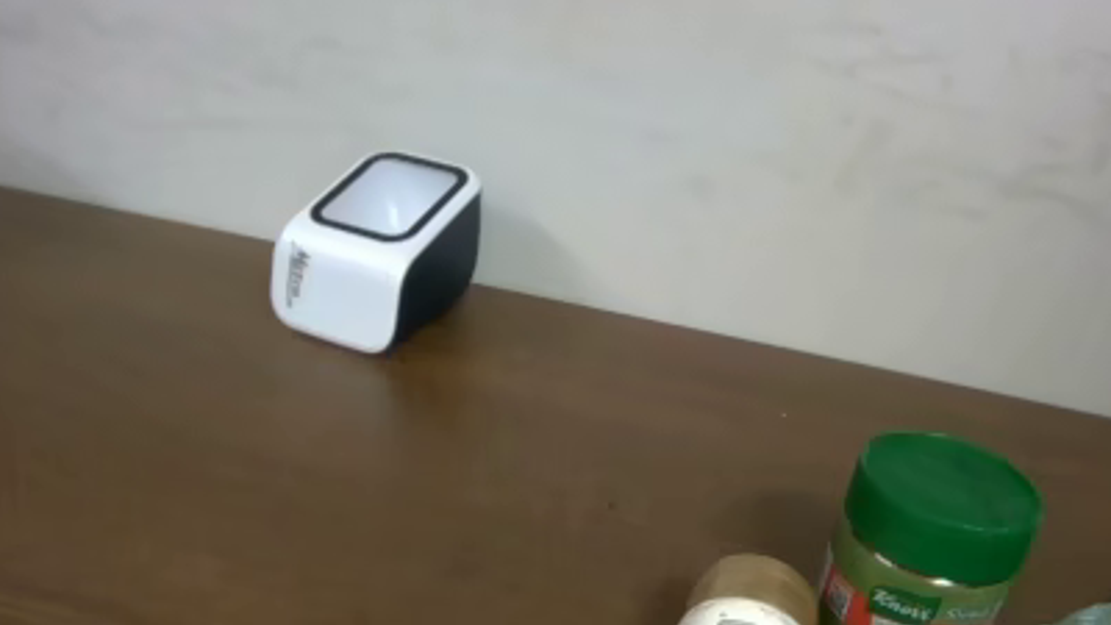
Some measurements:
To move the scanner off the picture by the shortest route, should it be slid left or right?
Left

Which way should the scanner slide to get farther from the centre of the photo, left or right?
Left

